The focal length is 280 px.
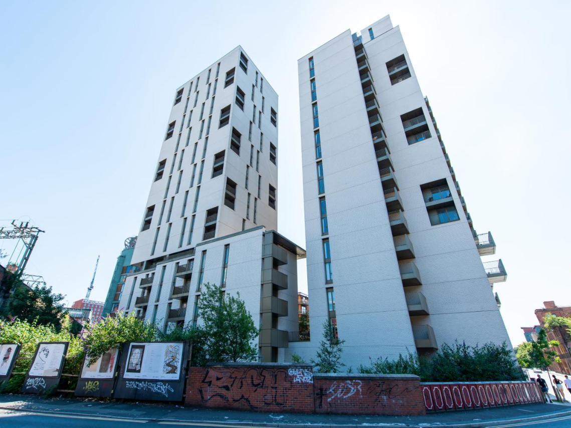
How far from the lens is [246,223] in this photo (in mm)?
39503

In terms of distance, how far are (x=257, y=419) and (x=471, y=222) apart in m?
31.1

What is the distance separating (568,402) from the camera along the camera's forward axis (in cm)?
2037

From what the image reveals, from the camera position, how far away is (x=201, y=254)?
1240 inches

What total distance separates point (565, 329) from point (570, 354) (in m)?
4.91

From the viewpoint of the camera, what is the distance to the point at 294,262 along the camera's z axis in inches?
1248

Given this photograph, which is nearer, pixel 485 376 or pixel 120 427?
pixel 120 427

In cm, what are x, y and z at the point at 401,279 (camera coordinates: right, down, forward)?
(914, 523, 2302)

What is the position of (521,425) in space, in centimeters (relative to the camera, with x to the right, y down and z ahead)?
(801, 721, 1007)

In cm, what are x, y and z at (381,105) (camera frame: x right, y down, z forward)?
(1163, -1322, 3533)

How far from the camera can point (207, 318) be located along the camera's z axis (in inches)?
600

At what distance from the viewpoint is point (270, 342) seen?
23.3 m

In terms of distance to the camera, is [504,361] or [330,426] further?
[504,361]

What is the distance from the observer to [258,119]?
5057 cm

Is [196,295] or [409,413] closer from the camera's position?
[409,413]

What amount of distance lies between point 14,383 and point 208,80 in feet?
166

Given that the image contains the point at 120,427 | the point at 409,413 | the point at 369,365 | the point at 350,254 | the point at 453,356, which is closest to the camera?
the point at 120,427

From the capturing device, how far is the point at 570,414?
12.9 metres

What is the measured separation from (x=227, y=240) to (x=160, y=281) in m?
10.6

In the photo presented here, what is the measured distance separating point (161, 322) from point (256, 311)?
41.4ft

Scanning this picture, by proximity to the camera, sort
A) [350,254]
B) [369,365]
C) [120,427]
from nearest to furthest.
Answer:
[120,427], [369,365], [350,254]

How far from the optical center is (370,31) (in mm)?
42339

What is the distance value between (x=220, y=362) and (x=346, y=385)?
18.9 feet
